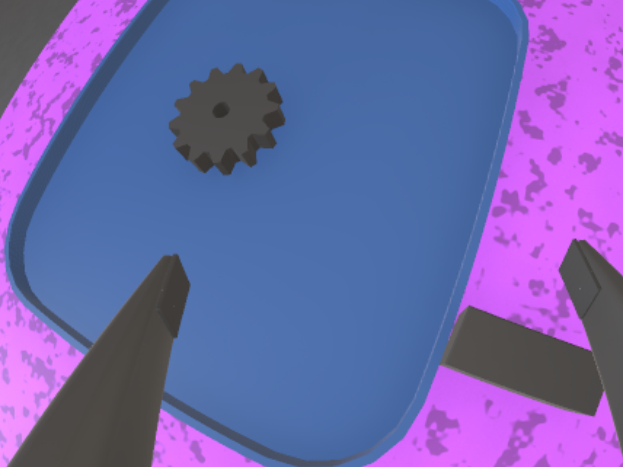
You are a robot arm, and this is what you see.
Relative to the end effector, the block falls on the right.
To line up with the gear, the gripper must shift left.
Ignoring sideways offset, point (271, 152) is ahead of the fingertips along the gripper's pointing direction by 8.2 centimetres.
